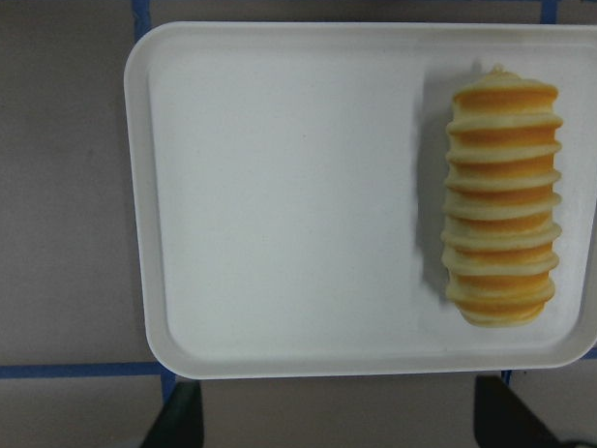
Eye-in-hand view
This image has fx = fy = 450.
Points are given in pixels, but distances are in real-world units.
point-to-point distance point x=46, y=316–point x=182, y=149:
14.7 cm
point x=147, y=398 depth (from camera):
31.7 cm
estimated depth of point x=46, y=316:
30.0 cm
